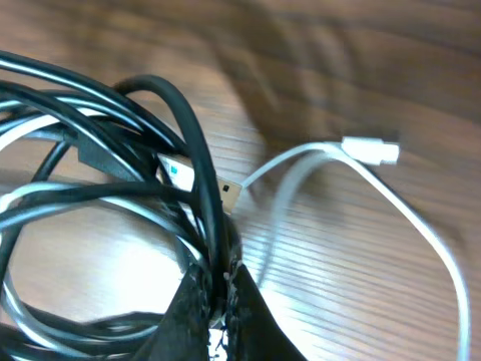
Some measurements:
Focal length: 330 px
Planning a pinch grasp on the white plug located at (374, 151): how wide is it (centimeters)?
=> 1.2 centimeters
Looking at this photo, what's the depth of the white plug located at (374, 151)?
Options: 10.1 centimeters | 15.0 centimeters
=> 15.0 centimeters
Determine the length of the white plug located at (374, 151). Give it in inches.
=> 1.0 inches
